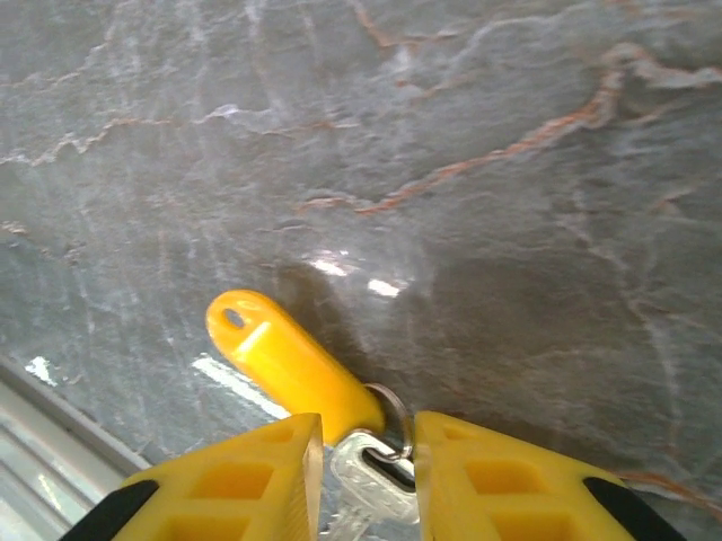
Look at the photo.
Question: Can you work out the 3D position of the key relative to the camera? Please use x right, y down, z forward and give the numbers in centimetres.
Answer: 0.3, 4.9, 10.1

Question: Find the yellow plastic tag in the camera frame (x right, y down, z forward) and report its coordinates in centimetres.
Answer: -1.7, 2.1, 9.6

